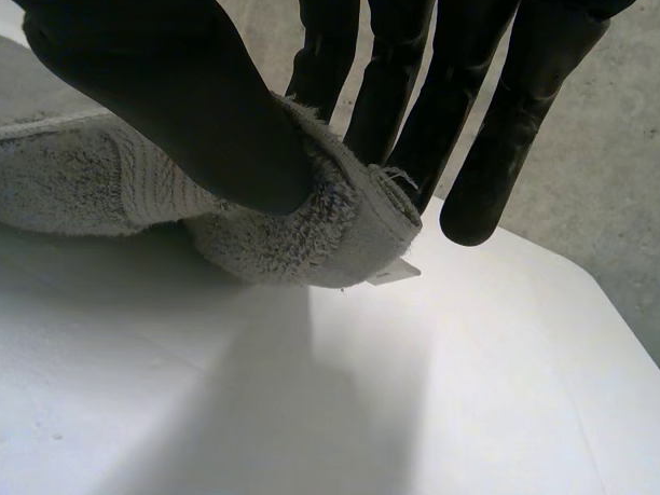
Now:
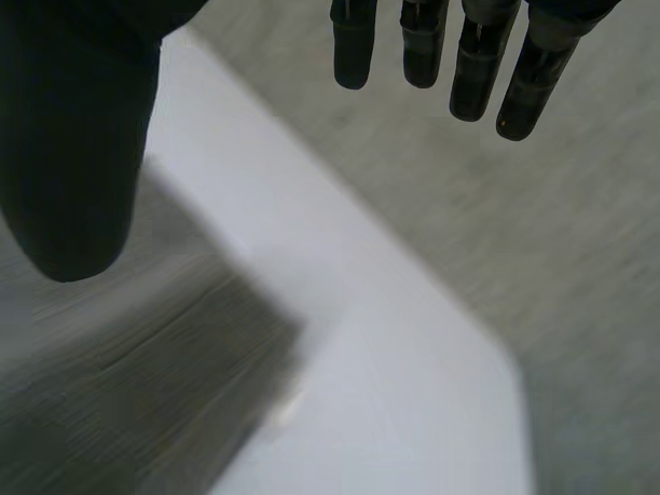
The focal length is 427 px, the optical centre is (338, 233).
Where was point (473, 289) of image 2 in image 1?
[518, 217]
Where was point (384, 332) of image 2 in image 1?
[456, 256]
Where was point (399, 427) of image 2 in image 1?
[503, 316]
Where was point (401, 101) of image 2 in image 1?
hidden
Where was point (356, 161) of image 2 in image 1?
hidden
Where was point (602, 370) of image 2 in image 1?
out of view
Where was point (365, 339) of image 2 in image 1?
[442, 261]
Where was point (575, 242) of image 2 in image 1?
[594, 138]
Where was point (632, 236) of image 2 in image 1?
[645, 113]
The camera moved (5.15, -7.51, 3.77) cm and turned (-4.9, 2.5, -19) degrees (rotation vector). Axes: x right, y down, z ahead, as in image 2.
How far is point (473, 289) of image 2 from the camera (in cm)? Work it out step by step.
Same point in image 1: (518, 217)
Lens distortion: small
Corrected for the turn = (518, 217) rotated by (4.9, -2.5, 19) degrees = (498, 237)
Parallax in y = 237 - 289 = -52 px
Pixels from centre = 237 - 233 = 4 px
Depth = (focal length * move down - pixels from centre * move ahead) / parallax = (427 * (-7.51) - 4 * 3.77) / (-52) = (-3206.77 - 15.08) / (-52) = -3221.85 / (-52) = 62.0 cm
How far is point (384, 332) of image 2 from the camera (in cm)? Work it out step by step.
Same point in image 1: (456, 256)
Lens distortion: small
Corrected for the turn = (456, 256) rotated by (4.9, -2.5, 19) degrees = (428, 254)
Parallax in y = 254 - 332 = -78 px
Pixels from centre = 254 - 233 = 21 px
Depth = (focal length * move down - pixels from centre * move ahead) / parallax = (427 * (-7.51) - 21 * 3.77) / (-78) = (-3206.77 - 79.17) / (-78) = -3285.94 / (-78) = 42.1 cm
